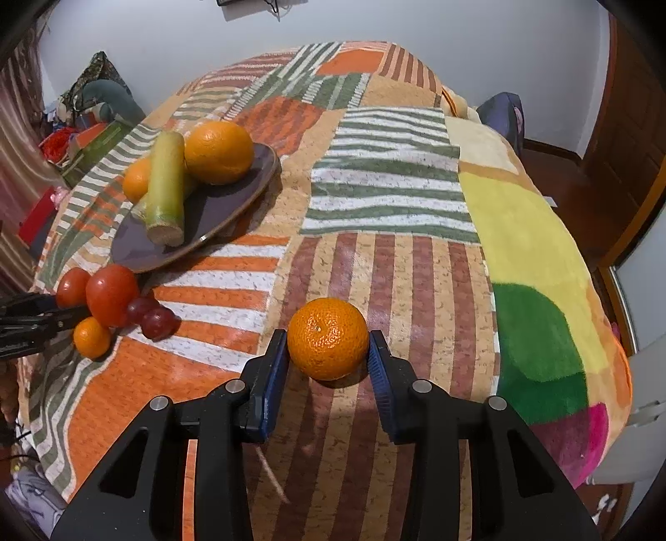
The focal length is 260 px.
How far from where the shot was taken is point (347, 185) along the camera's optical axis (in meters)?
0.200

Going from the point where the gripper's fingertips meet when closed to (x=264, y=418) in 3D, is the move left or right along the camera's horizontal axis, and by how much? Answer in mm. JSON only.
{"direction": "left", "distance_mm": 20}

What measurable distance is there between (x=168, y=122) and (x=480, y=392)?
617 millimetres

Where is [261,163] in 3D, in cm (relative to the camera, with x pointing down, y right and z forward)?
(-10.5, -6.0, 21.9)

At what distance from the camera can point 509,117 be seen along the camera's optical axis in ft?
2.725

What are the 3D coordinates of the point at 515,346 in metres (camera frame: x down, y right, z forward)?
(0.039, 0.104, 0.109)

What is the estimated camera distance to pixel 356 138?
0.237 m

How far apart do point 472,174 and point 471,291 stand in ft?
0.455

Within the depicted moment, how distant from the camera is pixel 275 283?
147 millimetres

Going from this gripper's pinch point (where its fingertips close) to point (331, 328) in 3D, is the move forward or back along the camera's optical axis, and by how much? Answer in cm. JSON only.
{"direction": "back", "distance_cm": 2.4}

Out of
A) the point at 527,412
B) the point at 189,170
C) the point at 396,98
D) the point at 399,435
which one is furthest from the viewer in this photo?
the point at 396,98

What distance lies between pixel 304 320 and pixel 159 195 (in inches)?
6.13

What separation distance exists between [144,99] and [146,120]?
3.956 feet

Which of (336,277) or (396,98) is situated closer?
(336,277)

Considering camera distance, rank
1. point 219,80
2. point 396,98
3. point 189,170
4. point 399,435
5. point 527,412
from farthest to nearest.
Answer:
point 219,80 → point 396,98 → point 189,170 → point 527,412 → point 399,435

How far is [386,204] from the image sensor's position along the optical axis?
0.607 ft

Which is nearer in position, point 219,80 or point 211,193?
point 211,193

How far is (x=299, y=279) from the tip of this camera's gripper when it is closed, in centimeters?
4.3

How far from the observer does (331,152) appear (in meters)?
0.228

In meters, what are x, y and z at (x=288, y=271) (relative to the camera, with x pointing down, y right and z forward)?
(-0.002, -0.022, 0.151)

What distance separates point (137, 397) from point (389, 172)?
244mm

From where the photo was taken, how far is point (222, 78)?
1.367ft

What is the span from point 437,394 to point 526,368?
0.267 feet

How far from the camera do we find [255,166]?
0.223 m

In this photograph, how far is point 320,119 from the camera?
0.280 metres

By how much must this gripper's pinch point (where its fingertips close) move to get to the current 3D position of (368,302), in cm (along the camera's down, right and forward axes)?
(-2.2, 2.2, 1.0)
